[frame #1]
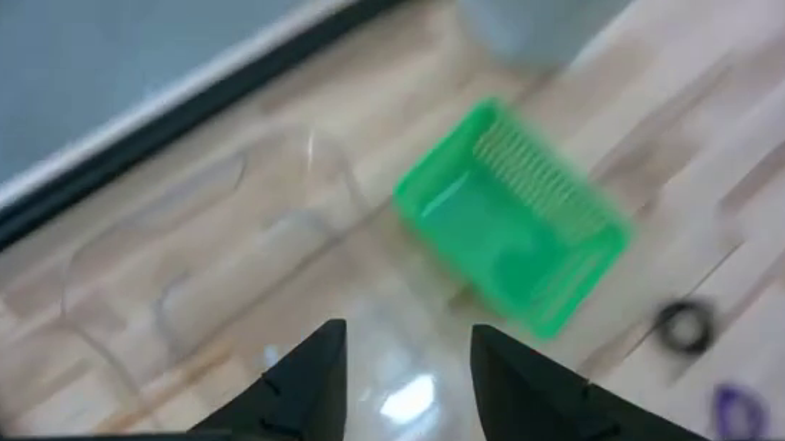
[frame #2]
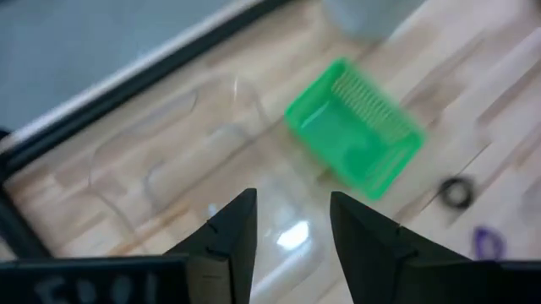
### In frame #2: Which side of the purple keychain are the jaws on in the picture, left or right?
Left.

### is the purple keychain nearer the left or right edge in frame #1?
Right.

